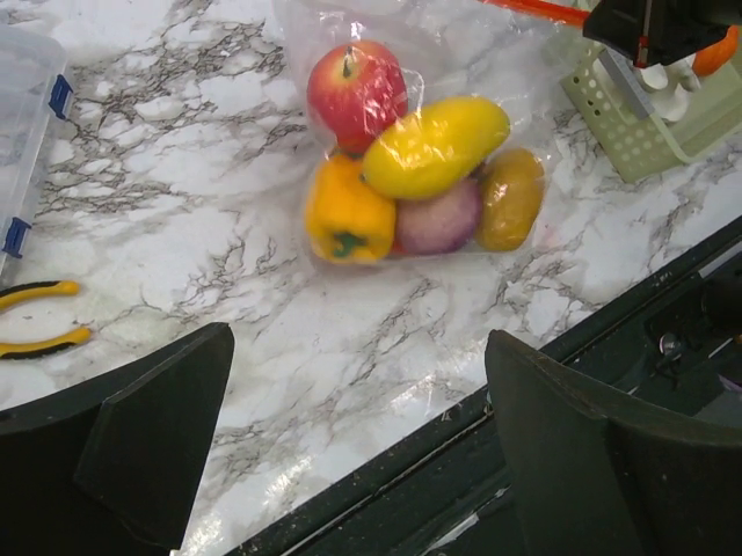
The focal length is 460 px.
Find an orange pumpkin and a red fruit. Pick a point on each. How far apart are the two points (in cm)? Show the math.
Orange pumpkin: pixel (710, 58), depth ≈ 53.0 cm
Red fruit: pixel (356, 92), depth ≈ 32.1 cm
Offset in the image plane ≈ 42.9 cm
Depth offset = 53.0 - 32.1 = 20.9 cm
Straight-line distance = sqrt(offset in the image plane^2 + depth offset^2) = sqrt(42.9^2 + 20.9^2) = 47.7 cm
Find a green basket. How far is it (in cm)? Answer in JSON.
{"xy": [645, 147], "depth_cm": 47.5}
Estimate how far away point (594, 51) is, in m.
0.462
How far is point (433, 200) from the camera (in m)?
0.353
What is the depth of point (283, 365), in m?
0.395
